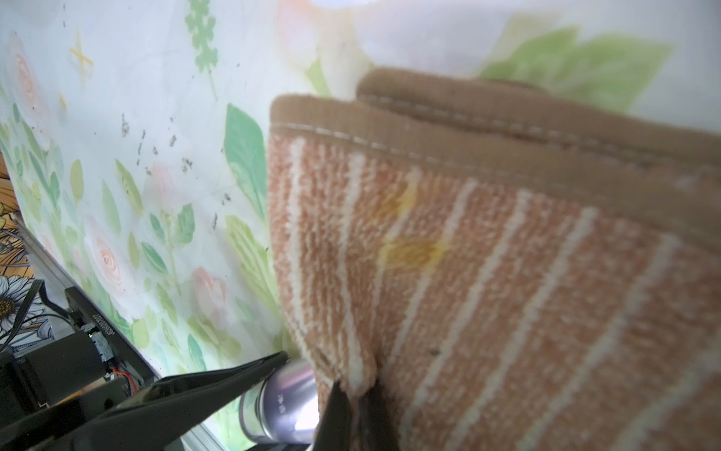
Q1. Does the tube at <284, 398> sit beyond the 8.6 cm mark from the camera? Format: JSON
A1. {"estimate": true}

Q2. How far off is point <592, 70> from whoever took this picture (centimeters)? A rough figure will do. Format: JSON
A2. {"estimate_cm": 6}

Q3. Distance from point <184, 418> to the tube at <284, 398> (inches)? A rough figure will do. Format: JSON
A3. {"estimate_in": 2}

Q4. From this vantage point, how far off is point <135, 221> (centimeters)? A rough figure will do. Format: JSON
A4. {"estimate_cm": 21}

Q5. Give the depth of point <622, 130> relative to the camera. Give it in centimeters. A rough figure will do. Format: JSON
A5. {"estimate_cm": 6}

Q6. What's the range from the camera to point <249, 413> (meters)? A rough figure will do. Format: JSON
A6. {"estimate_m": 0.14}

